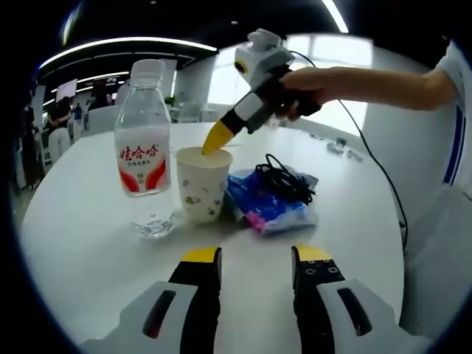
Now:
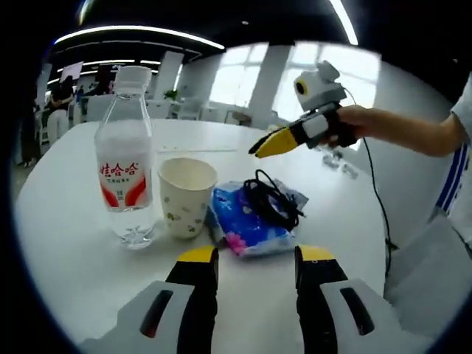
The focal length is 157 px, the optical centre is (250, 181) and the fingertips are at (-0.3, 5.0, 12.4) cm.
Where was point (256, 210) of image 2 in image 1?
[270, 190]
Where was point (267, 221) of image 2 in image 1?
[283, 198]
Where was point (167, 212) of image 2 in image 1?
[185, 196]
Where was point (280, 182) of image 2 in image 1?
[290, 167]
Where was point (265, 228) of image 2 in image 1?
[283, 204]
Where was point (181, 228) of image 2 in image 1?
[200, 211]
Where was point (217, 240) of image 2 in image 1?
[237, 219]
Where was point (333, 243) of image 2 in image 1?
[346, 224]
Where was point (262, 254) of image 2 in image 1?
[281, 229]
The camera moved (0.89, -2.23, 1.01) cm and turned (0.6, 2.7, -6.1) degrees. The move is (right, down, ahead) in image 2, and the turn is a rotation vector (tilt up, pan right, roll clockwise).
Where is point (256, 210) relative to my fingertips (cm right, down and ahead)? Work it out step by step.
Same point in image 1: (270, 190)
Lens distortion: small
Without the rotation = (270, 190) rotated by (-0.6, -2.7, 6.1) degrees = (261, 193)
Shift in y = 193 − 210 = -17 px
Pixels from centre = 193 − 181 = 12 px
Depth = (focal length × move down − pixels from centre × move ahead) / shift = (157 × (-2.23) − 12 × 1.01) / (-17) = (-350.11 − 12.12) / (-17) = -362.23 / (-17) = 21.3 cm
Right of the camera = (x − centre x) × depth / focal length = (256 − 250) × 21.3 / 157 = 0.8 cm
Down from the camera = (y − centre y) × depth / focal length = (210 − 181) × 21.3 / 157 = 3.9 cm
From the fingertips = (right, down, depth) − fingertips = (0.8, 3.9, 21.3) − (-0.3, 5.0, 12.4) = (1.1, -1.1, 8.9) cm
Between the fingers? no
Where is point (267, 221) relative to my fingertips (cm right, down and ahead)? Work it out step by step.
Same point in image 1: (283, 198)
Lens distortion: small
Without the rotation = (283, 198) rotated by (-0.6, -2.7, 6.1) degrees = (273, 203)
Shift in y = 203 − 221 = -18 px
Pixels from centre = 203 − 181 = 22 px
Depth = (focal length × move down − pixels from centre × move ahead) / shift = (157 × (-2.23) − 22 × 1.01) / (-18) = (-350.11 − 22.22) / (-18) = -372.33 / (-18) = 20.7 cm
Right of the camera = (x − centre x) × depth / focal length = (267 − 250) × 20.7 / 157 = 2.2 cm
Down from the camera = (y − centre y) × depth / focal length = (221 − 181) × 20.7 / 157 = 5.3 cm
From the fingertips = (right, down, depth) − fingertips = (2.2, 5.3, 20.7) − (-0.3, 5.0, 12.4) = (2.5, 0.3, 8.3) cm
Between the fingers? no
